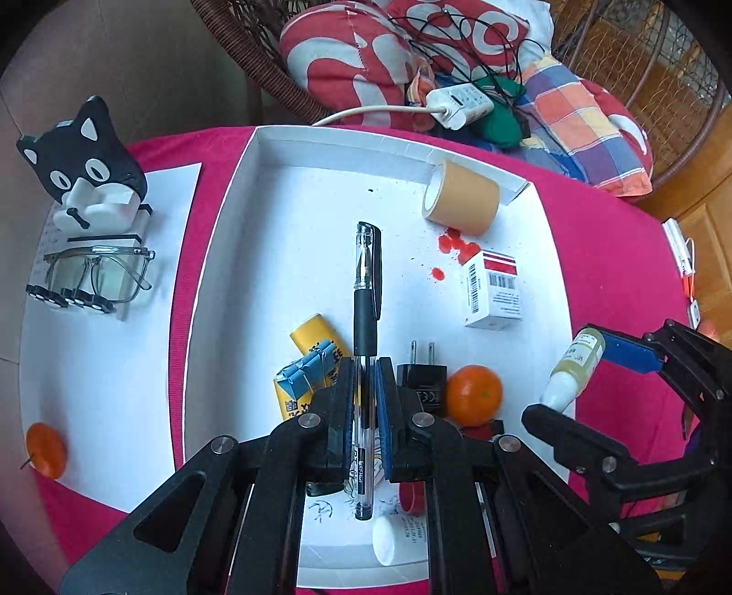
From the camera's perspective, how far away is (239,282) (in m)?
0.175

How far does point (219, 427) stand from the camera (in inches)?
5.69

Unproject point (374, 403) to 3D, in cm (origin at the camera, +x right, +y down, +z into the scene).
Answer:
(0.5, 4.3, 11.1)

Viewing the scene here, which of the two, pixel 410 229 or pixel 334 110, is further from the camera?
pixel 334 110

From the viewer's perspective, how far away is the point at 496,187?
0.613 feet

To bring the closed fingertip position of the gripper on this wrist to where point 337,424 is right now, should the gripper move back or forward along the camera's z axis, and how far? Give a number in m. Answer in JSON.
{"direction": "back", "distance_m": 0.052}

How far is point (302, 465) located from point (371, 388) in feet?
0.167

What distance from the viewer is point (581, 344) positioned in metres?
0.109

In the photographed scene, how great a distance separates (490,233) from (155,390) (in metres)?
0.296

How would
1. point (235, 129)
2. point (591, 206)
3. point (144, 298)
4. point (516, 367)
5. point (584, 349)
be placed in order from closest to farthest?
point (584, 349) < point (144, 298) < point (516, 367) < point (235, 129) < point (591, 206)

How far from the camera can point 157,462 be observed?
0.128 m

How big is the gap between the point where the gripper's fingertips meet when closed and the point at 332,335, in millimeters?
43

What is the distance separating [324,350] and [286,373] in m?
0.024

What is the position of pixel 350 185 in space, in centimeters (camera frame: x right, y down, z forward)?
(-1.0, -9.3, 21.8)

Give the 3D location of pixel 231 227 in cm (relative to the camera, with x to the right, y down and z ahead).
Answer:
(-8.6, -4.6, 16.6)

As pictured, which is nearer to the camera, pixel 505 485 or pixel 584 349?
pixel 505 485

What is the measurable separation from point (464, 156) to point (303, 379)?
209 mm

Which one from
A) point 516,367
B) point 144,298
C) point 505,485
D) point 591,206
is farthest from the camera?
point 591,206

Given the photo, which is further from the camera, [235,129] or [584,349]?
[235,129]

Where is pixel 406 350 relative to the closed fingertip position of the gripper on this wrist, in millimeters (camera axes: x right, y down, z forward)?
(30, 0, 54)

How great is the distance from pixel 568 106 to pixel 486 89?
183 millimetres

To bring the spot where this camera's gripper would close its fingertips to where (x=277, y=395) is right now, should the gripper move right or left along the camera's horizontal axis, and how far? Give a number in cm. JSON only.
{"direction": "left", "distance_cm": 5.0}

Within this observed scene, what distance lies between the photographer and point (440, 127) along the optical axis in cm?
29.1

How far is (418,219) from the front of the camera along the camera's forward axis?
0.220m

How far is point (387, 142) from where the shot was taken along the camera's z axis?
0.198 metres

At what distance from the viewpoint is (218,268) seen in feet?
0.507

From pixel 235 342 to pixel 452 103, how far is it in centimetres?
32.0
